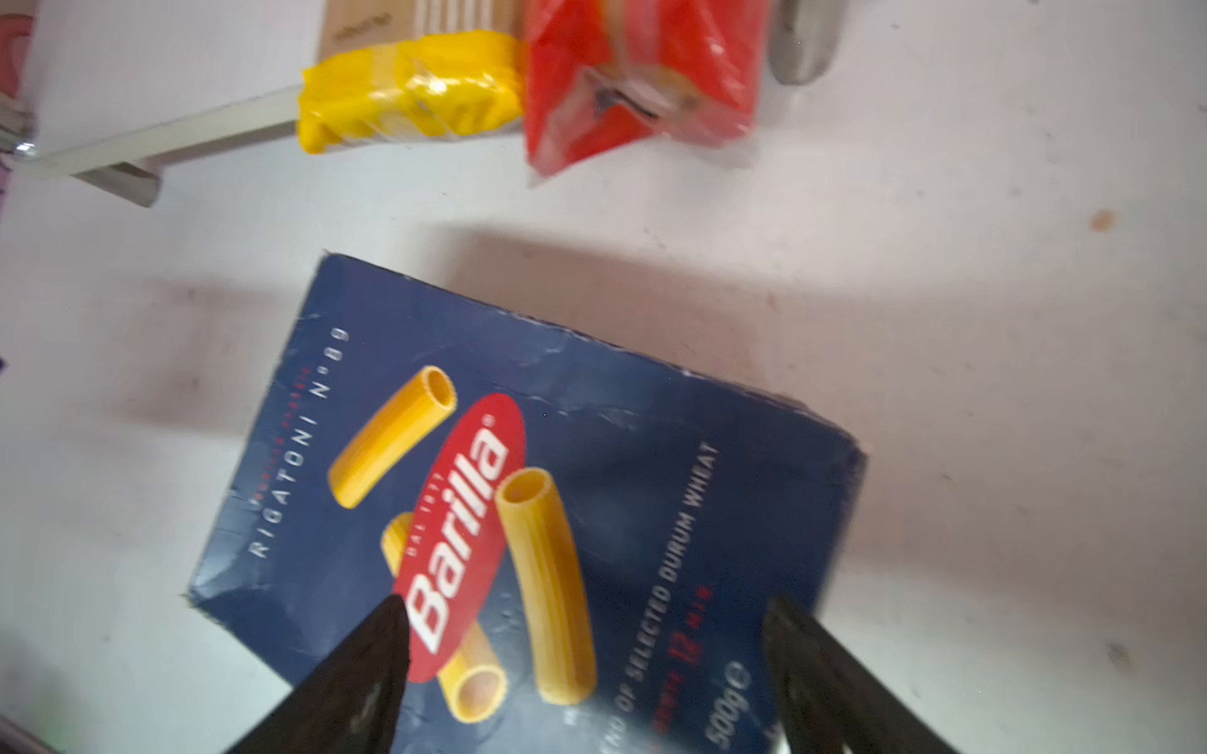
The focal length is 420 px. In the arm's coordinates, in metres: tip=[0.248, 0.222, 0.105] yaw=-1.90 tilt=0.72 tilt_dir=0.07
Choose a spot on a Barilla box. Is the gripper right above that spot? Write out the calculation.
Barilla box: at (584, 501)
Where the gripper would land: (604, 584)
Error right in the image ≈ -0.006 m
Error up in the image ≈ 0.020 m
Image right, in the arm's axes = (cos(yaw), sin(yaw)) = (cos(-1.90), sin(-1.90)) = (-0.323, -0.946)
Image up, in the arm's axes = (-sin(yaw), cos(yaw)) = (0.946, -0.323)
Move = error right × image right + error up × image up = -0.006 × (-0.323, -0.946) + 0.020 × (0.946, -0.323) = (0.021, -0.001) m
Goal = tip + move = (0.248, 0.222) + (0.021, -0.001) = (0.269, 0.221) m
Length of the move = √(0.021² + (-0.001)²) = 0.021 m
Lined up (within 0.02 m)? 0.021 ≥ 0.02, so no
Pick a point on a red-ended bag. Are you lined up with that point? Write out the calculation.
Red-ended bag: at (639, 69)
Where the gripper would land: (604, 584)
Error right in the image ≈ 0.017 m
Error up in the image ≈ 0.132 m
Image right, in the arm's axes = (cos(yaw), sin(yaw)) = (cos(-1.90), sin(-1.90)) = (-0.323, -0.946)
Image up, in the arm's axes = (-sin(yaw), cos(yaw)) = (0.946, -0.323)
Move = error right × image right + error up × image up = 0.017 × (-0.323, -0.946) + 0.132 × (0.946, -0.323) = (0.119, -0.059) m
Goal = tip + move = (0.248, 0.222) + (0.119, -0.059) = (0.367, 0.163) m
Length of the move = √(0.119² + (-0.059)²) = 0.133 m
Lined up (within 0.02 m)? 0.133 ≥ 0.02, so no
